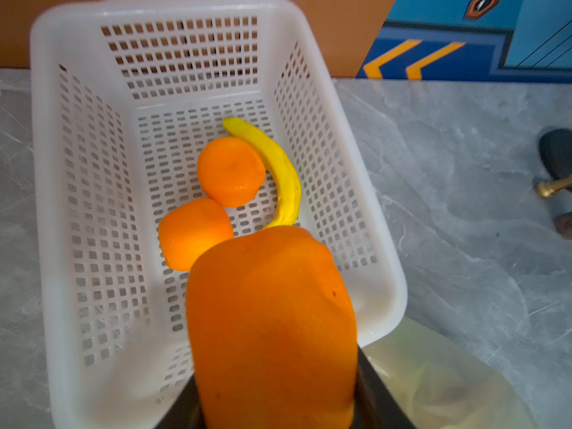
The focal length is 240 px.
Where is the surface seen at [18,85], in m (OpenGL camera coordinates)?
(-0.340, 0.154, -0.303)

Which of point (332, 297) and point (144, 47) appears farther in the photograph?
point (144, 47)

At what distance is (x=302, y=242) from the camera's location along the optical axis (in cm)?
8.1

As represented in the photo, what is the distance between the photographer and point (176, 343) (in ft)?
0.820

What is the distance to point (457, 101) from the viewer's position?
1.405 ft

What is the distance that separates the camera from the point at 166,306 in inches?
10.18

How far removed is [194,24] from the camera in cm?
26.3

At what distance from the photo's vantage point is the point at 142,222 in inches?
10.64

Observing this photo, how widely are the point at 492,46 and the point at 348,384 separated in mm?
573

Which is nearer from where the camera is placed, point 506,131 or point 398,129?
point 398,129

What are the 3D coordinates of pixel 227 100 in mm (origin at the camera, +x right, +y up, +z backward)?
(-84, 153, -342)

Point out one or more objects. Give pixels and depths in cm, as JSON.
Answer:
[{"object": "banana", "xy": [277, 167], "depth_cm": 29.5}, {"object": "white basket", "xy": [40, 148], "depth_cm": 18.5}]

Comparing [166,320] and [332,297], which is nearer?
[332,297]

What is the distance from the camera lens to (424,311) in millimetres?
318

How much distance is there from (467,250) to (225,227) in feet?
1.135

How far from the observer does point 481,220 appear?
37.0cm

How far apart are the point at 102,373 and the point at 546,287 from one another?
544mm

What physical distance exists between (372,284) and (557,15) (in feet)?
1.677
